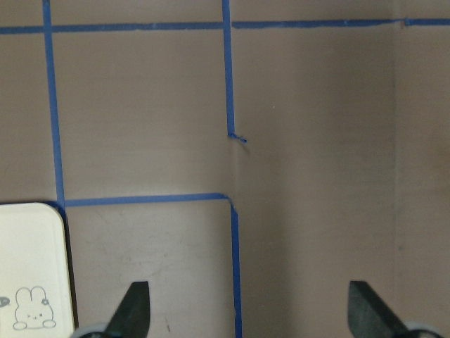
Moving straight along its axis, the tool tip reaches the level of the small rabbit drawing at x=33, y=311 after 11.1 in.
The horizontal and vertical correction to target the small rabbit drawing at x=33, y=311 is 11.4 in left and 7.0 in down.
